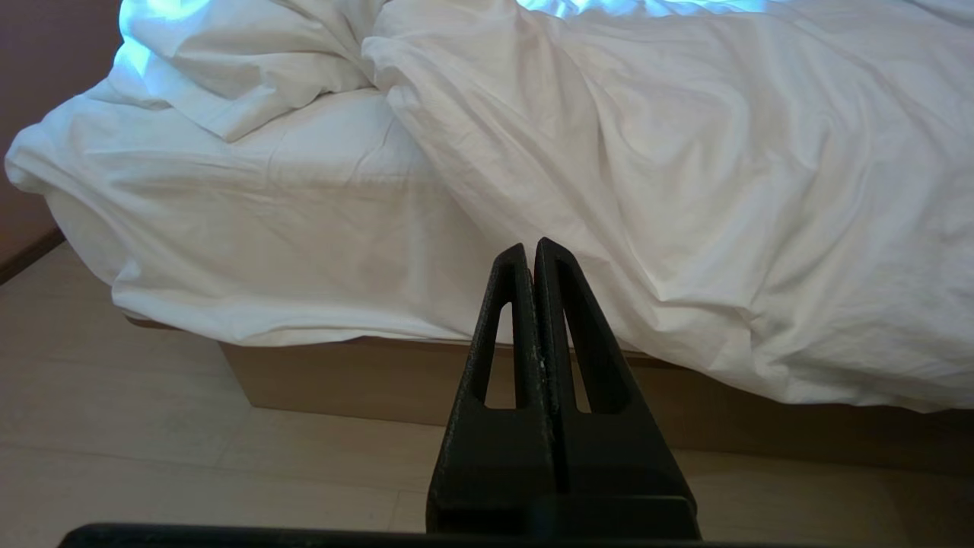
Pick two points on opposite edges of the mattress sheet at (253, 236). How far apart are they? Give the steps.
Actual size ≈ 27.8 cm
Edge pixels: (253, 132), (253, 344)
Size in the image = 344 − 132 = 212 px
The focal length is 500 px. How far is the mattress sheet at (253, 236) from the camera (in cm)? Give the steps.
Depth = focal length × actual size ÷ size in the image = 500 × 27.8 ÷ 212 = 65.6 cm
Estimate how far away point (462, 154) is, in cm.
42.5
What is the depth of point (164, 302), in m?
0.69
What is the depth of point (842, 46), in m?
0.56
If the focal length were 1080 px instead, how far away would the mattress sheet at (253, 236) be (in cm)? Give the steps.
Depth = focal length × actual size ÷ size in the image = 1080 × 27.8 ÷ 212 = 141.6 cm
